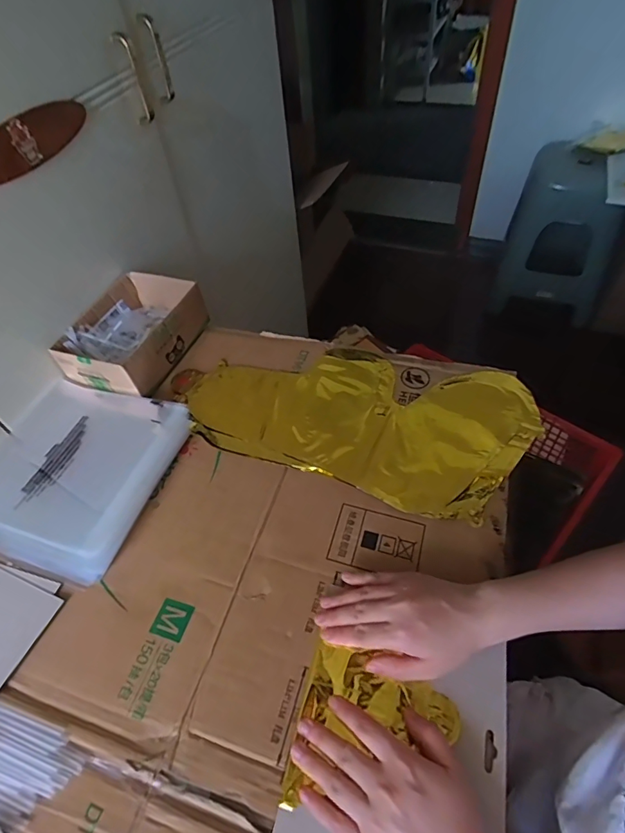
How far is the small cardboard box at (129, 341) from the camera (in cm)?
65.8
